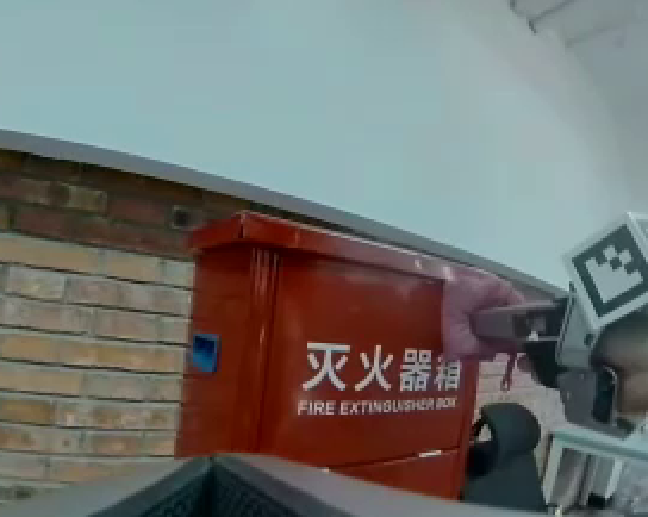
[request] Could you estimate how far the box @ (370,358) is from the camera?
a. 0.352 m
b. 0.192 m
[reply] a. 0.352 m
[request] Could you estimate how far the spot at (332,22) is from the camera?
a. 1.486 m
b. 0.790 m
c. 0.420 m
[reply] b. 0.790 m
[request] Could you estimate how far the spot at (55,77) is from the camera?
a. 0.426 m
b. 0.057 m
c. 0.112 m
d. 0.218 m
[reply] a. 0.426 m
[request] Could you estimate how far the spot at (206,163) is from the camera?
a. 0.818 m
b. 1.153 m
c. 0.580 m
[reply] c. 0.580 m
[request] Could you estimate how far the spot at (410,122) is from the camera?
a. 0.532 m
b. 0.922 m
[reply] b. 0.922 m
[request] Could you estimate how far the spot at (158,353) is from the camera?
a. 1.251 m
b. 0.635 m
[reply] b. 0.635 m
